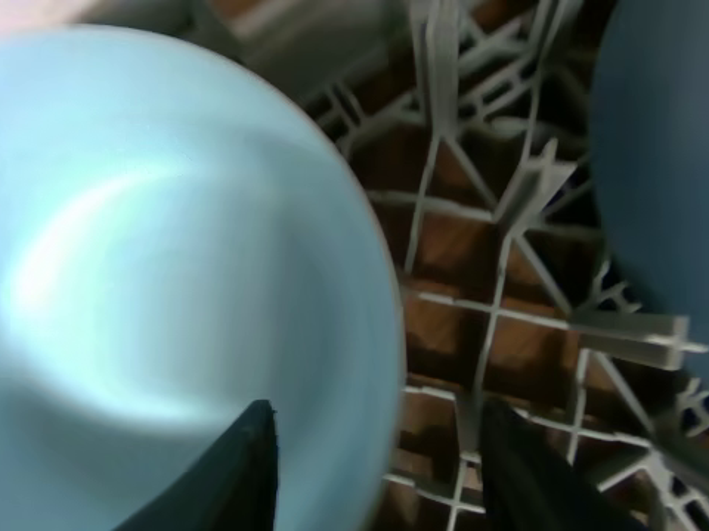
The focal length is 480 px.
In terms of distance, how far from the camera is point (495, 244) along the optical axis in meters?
0.20

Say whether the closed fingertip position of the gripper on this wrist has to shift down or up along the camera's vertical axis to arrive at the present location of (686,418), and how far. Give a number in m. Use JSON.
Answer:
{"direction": "down", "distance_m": 0.025}

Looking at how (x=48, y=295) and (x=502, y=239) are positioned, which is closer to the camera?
(x=48, y=295)

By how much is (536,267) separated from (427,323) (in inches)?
2.05

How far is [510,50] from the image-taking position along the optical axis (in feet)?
0.65

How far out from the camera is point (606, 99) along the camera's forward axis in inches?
5.29

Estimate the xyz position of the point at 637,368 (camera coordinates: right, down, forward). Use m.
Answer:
(0.113, 0.041, 0.184)

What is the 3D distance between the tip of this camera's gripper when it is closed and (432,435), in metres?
0.12

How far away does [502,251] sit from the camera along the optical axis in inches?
7.72

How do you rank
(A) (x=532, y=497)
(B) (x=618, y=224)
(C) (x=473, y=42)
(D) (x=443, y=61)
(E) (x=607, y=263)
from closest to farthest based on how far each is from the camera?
(A) (x=532, y=497), (B) (x=618, y=224), (D) (x=443, y=61), (E) (x=607, y=263), (C) (x=473, y=42)

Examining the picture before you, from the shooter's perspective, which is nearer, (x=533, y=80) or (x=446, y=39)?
(x=446, y=39)

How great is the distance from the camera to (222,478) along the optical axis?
69 millimetres

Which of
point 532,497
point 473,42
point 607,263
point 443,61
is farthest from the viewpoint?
point 473,42

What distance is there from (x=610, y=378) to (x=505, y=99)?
12.1 cm

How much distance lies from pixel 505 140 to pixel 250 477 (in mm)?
170

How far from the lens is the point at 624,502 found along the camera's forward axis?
7.19 inches

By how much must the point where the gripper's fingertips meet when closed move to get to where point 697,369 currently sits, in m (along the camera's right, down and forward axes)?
(0.088, -0.006, 0.030)

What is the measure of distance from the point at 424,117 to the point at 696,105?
0.11 metres

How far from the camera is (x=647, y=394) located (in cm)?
18.2

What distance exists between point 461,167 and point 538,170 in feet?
0.28

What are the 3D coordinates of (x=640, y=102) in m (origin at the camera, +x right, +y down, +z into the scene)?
(0.077, -0.044, 0.124)

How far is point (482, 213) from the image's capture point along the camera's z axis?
0.20m

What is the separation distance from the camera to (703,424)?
17.0 cm

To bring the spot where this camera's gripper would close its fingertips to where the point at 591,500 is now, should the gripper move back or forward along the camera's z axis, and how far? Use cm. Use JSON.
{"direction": "back", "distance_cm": 3.3}

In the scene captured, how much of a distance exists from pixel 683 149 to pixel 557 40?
0.09m

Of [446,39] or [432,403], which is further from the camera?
[432,403]

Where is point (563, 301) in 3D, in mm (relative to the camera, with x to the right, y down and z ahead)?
(84, 15, 188)
